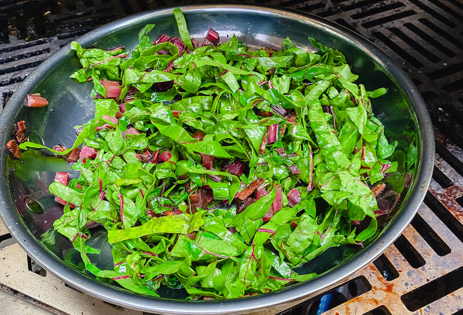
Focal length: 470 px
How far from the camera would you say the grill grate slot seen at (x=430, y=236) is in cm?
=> Around 34 cm
